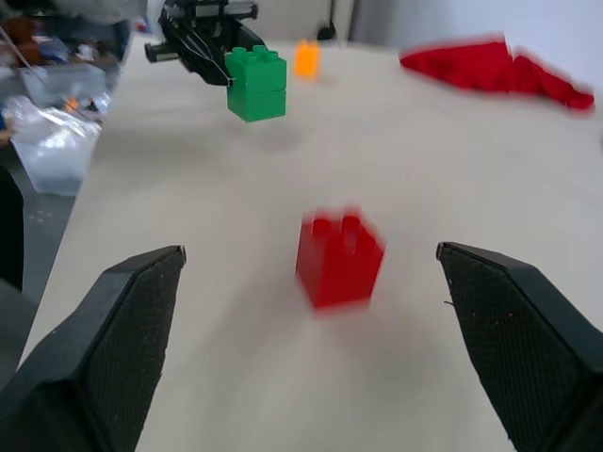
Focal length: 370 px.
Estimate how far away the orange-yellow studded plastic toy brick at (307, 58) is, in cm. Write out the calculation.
Real span ~ 5.2 cm
Edges: (306, 78), (308, 42)
Apparent span = sqrt((308 - 306)**2 + (78 - 42)**2) = 36 px
Distance = focal length * real span / apparent span = 370 * 5.2 / 36 = 53.4 cm
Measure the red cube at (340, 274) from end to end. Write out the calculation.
Real span ~ 4.5 cm
Edges: (337, 217), (342, 305)
Apparent span = sqrt((342 - 337)**2 + (305 - 217)**2) = 88 px
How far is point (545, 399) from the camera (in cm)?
6.2
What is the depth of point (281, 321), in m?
0.182
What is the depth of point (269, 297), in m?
0.194
